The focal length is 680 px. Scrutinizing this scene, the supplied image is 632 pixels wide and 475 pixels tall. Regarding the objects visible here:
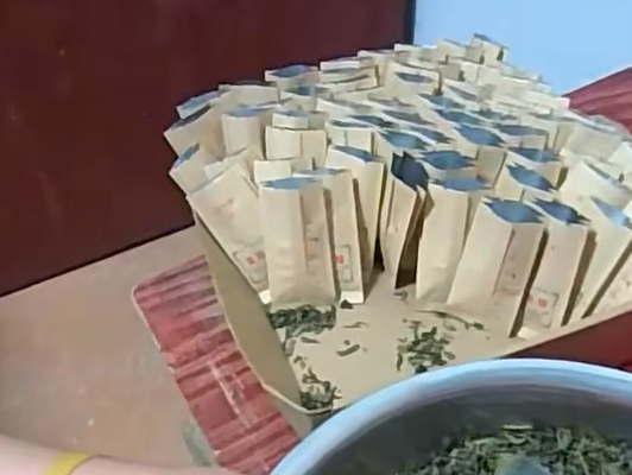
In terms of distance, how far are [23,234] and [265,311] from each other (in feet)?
2.424

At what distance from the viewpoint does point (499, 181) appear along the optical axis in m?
0.501

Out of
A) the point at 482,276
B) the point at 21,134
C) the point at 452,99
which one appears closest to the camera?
the point at 482,276

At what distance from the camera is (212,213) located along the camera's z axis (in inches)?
20.95

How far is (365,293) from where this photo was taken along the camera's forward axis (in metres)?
0.567

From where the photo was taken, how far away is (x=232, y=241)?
1.768ft

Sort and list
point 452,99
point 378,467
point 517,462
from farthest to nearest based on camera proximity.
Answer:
point 452,99, point 378,467, point 517,462

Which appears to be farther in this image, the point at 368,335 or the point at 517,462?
the point at 368,335

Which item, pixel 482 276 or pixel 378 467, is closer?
pixel 378 467

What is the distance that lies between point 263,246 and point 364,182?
0.094 metres

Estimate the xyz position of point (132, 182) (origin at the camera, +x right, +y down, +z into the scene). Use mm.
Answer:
(-317, -95, 1168)

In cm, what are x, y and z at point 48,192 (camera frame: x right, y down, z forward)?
(-44.7, -7.4, 112.8)

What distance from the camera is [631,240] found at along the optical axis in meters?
0.463

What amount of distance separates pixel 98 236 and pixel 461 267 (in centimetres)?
84.5

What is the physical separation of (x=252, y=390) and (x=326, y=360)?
0.060 m

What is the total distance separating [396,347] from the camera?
1.707 feet

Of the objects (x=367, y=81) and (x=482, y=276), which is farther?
(x=367, y=81)

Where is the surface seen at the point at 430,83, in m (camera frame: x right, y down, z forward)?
(0.099, -0.133, 0.586)

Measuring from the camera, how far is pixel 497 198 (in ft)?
1.573

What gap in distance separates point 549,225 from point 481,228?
45 mm

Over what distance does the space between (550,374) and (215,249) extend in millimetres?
277

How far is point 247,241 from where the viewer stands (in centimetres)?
53.5

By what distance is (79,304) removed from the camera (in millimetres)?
1255
